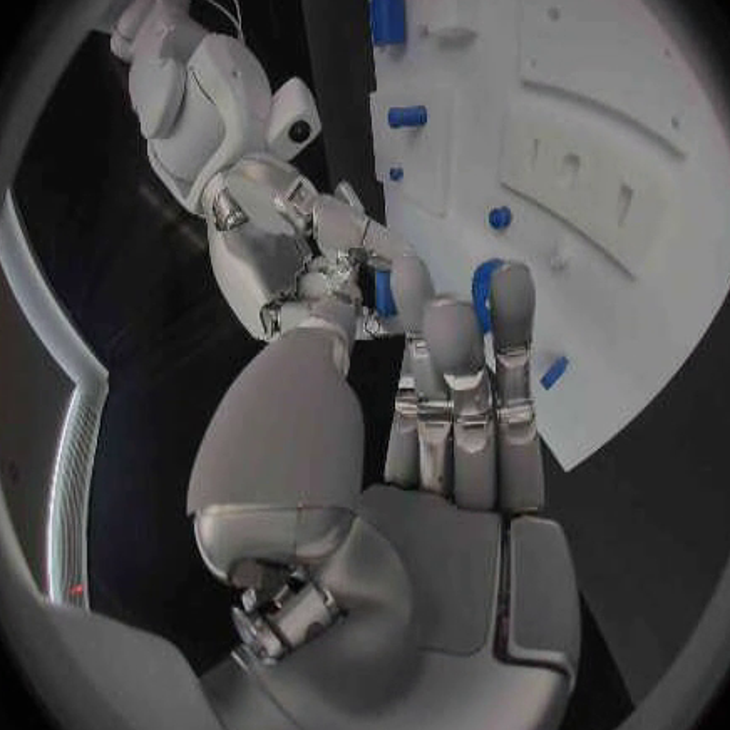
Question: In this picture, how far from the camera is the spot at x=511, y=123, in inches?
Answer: 3.8 in.

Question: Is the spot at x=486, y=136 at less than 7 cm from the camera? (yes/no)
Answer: No.

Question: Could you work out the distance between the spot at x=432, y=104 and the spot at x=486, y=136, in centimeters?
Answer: 5.8 cm.

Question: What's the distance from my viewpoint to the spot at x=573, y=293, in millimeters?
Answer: 109 mm.

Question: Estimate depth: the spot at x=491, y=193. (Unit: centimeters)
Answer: 14.1 cm.

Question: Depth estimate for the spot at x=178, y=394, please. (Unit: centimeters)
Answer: 88.4 cm.

